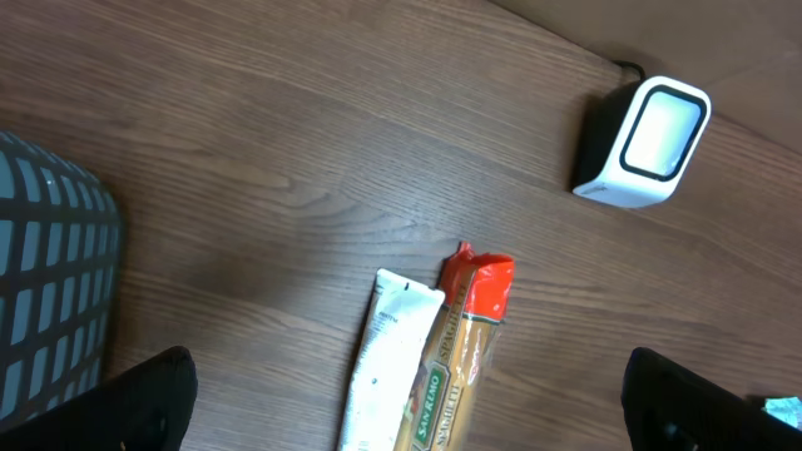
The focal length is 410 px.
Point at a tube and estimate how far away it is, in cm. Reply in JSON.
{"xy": [405, 302], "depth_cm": 38.1}
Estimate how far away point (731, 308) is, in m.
0.51
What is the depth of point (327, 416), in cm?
39.9
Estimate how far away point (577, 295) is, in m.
0.46
